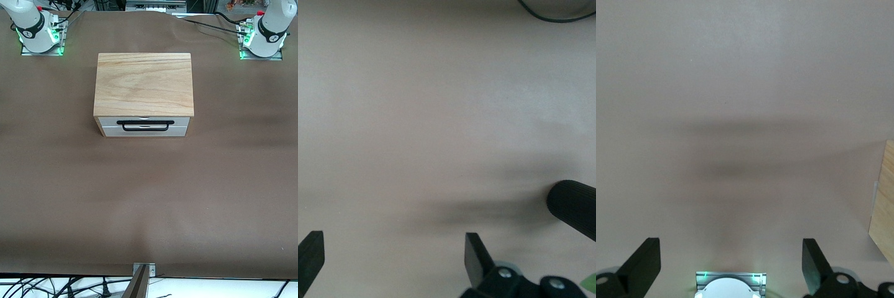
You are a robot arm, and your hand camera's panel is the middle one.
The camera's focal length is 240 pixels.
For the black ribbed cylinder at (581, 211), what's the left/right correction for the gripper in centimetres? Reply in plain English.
For the black ribbed cylinder at (581, 211): 33.6cm to the right.
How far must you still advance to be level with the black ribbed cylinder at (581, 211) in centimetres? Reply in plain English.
Around 27.9cm to go.
